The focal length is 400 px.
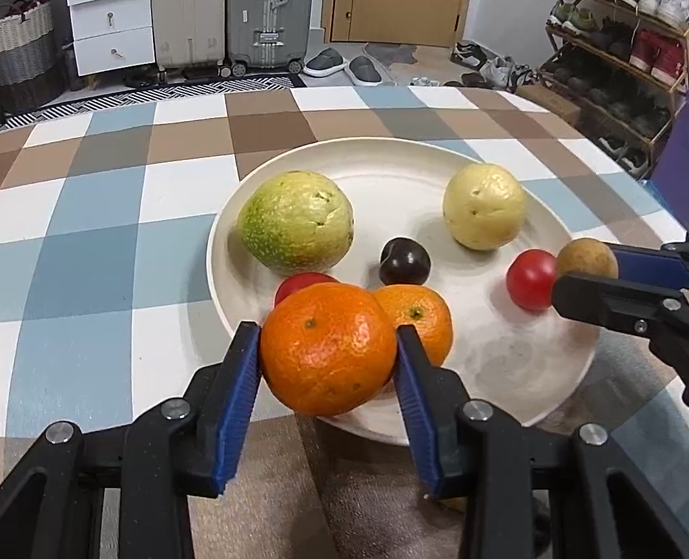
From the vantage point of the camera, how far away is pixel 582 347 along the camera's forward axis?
6.31 inches

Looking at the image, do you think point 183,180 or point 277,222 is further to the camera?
point 183,180

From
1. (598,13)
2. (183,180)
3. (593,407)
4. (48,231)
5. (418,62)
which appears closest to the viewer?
(593,407)

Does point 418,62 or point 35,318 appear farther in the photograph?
point 418,62

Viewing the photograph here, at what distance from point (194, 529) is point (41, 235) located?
7.62 inches

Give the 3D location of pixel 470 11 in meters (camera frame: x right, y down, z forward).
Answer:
(0.818, -1.641, 1.972)

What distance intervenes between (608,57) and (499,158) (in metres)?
1.35

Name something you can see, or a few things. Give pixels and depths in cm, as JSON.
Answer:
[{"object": "cream plate", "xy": [519, 362], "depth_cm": 17.5}, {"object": "checked tabletop", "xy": [35, 239], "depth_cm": 18.9}]

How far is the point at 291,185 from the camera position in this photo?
0.17 m

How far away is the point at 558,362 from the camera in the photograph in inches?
6.56

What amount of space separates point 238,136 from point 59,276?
174mm

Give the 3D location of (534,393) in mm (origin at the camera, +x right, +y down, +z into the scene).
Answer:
(83, 52, 156)

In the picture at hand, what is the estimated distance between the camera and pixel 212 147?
0.27 metres

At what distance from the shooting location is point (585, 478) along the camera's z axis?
60 millimetres

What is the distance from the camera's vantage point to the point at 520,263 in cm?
18.7

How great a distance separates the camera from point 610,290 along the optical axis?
0.12 m

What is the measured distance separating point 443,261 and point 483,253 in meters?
0.03

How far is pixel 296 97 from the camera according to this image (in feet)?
1.13
